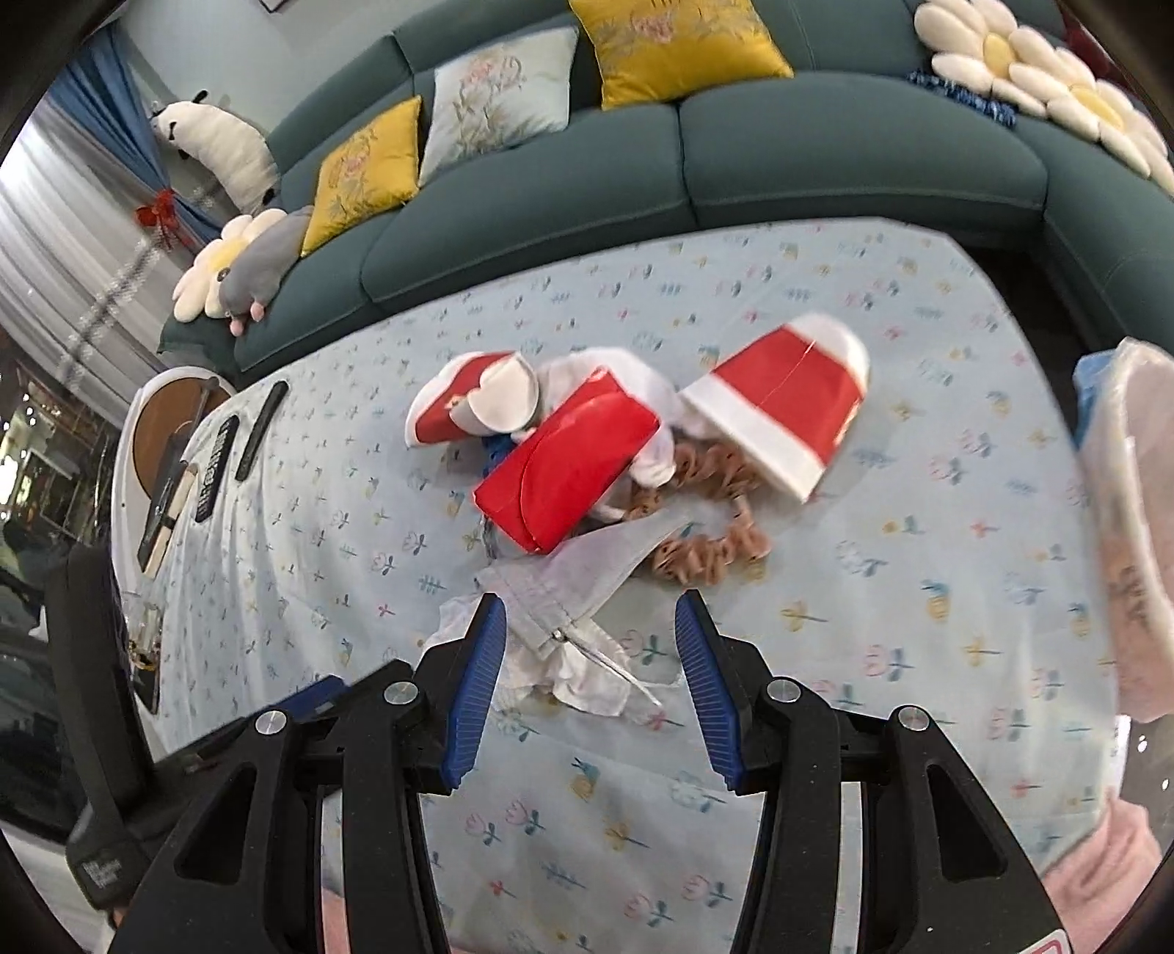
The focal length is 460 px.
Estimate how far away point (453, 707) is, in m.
0.078
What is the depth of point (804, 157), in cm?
49.7
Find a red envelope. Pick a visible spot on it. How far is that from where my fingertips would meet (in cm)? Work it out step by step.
Where the fingertips would meet: at (593, 619), depth ≈ 12.9 cm
Red envelope: at (556, 475), depth ≈ 21.4 cm
Ahead = object depth - fingertip depth = 21.4 - 12.9 = 8.5 cm
Right of the fingertips ≈ -1.7 cm
Down from the fingertips ≈ -4.5 cm
Total distance = sqrt(ahead^2 + right^2 + down^2) = sqrt(8.5^2 + (-1.7)^2 + (-4.5)^2) = 9.8 cm
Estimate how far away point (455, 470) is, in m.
0.319
